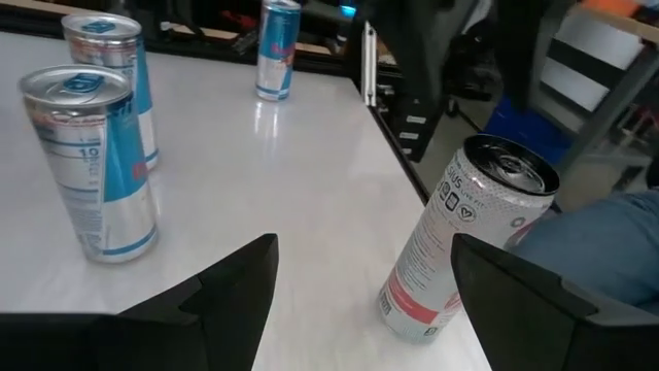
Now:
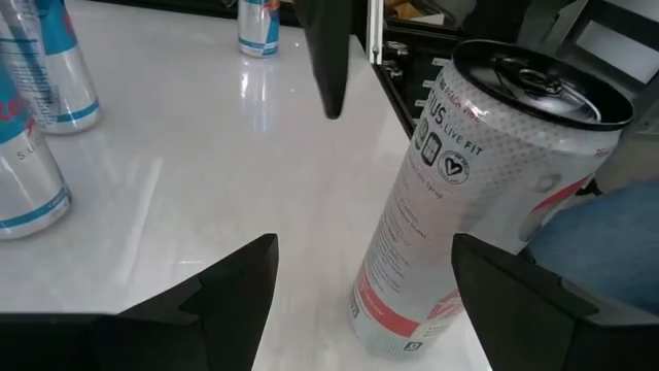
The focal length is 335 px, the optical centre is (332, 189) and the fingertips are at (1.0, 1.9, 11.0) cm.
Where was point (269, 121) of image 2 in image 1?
[286, 154]
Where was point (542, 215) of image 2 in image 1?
[515, 239]
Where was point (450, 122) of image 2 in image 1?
[465, 188]
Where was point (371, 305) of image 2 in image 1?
[402, 302]
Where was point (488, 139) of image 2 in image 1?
[487, 199]
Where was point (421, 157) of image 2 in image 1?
[445, 205]
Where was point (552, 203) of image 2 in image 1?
[521, 233]
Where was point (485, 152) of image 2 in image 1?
[485, 206]
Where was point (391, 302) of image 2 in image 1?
[419, 298]
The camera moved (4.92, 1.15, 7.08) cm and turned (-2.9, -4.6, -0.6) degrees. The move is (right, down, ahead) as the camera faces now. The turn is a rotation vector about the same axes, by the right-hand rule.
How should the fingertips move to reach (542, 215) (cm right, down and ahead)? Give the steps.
Match in image 1: (515, 239)
Lens distortion: small
Corrected for the turn = (515, 239) rotated by (2.9, 4.6, 0.6) degrees = (550, 226)
Disparity in y = 226 - 215 = 11 px
Pixels from centre = 226 - 189 = 37 px
Depth = (focal length * move down - pixels from centre * move ahead) / disparity = (335 * 1.15 - 37 * 7.08) / 11 = (385.25 - 261.96) / 11 = 123.29 / 11 = 11.2 cm
Right of the camera = (x - centre x) * depth / focal length = (542 - 332) * 11.2 / 335 = 7.0 cm
Down from the camera = (y - centre y) * depth / focal length = (215 - 189) * 11.2 / 335 = 0.9 cm
Offset = (right, down, depth) - fingertips = (7.0, 0.9, 11.2) - (1.0, 1.9, 11.0) = (6.0, -1.0, 0.2) cm
Between the fingers? no
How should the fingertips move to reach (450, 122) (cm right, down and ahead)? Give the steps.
Match in image 1: (465, 188)
Lens distortion: small
Corrected for the turn = (465, 188) rotated by (2.9, 4.6, 0.6) degrees = (498, 172)
Disparity in y = 172 - 122 = 50 px
Pixels from centre = 172 - 189 = -17 px
Depth = (focal length * move down - pixels from centre * move ahead) / disparity = (335 * 1.15 - (-17) * 7.08) / 50 = (385.25 - (-120.36)) / 50 = 505.61 / 50 = 10.1 cm
Right of the camera = (x - centre x) * depth / focal length = (450 - 332) * 10.1 / 335 = 3.6 cm
Down from the camera = (y - centre y) * depth / focal length = (122 - 189) * 10.1 / 335 = -2.0 cm
Offset = (right, down, depth) - fingertips = (3.6, -2.0, 10.1) - (1.0, 1.9, 11.0) = (2.6, -3.9, -0.9) cm
Between the fingers? no
